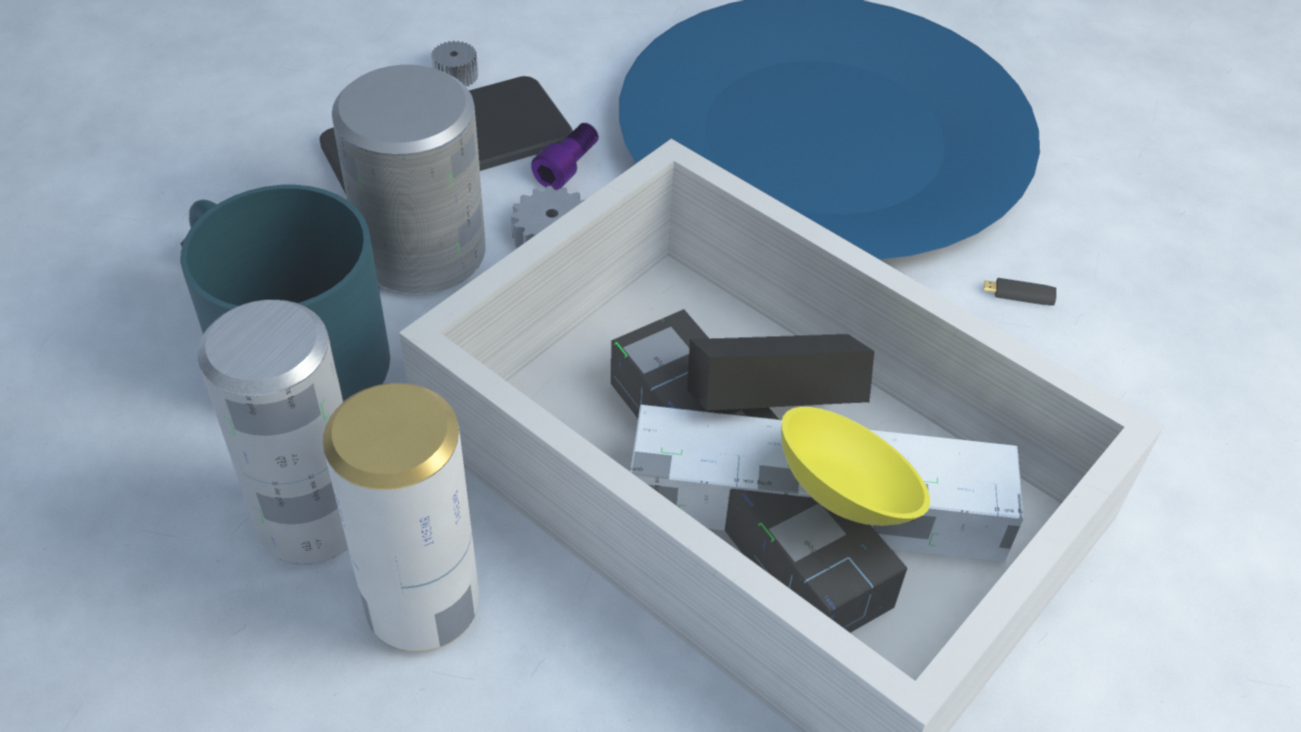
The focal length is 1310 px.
Q1. Tell me the distance from the viewpoint to the can located at (413,175).
[A] 0.679 metres [B] 1.051 metres
A1. [A]

Q2. What is the distance between the camera and the surface at (859,493)?
[A] 0.292 metres [B] 0.606 metres
A2. [B]

Q3. What depth would a depth sensor at the camera report for the block located at (779,371)?
[A] 0.633 metres [B] 1.657 metres [C] 0.391 metres [D] 1.024 metres
A3. [A]

Q4. Which is the far one, the surface at (824,502) or the plate located at (841,117)?
[A] the plate located at (841,117) [B] the surface at (824,502)
A4. [A]

